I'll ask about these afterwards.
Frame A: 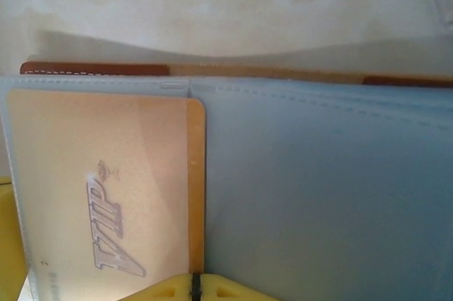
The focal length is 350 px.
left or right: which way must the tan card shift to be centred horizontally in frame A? Right.
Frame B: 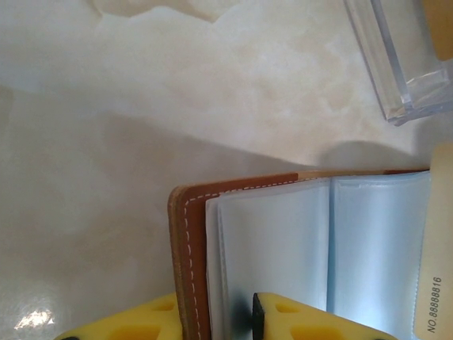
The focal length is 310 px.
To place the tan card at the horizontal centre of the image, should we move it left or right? Left.
